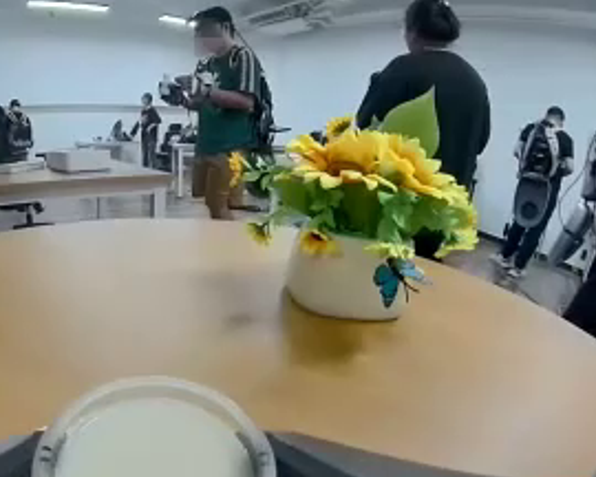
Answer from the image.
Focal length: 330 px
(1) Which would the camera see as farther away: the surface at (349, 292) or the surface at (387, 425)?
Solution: the surface at (349, 292)
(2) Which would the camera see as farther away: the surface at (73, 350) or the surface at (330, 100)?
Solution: the surface at (330, 100)
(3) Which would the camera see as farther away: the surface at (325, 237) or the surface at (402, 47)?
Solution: the surface at (402, 47)
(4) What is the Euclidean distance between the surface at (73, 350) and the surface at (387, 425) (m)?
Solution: 0.213 m
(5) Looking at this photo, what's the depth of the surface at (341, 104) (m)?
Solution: 5.490 m
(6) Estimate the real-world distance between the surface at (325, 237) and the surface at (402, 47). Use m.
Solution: 5.581 m
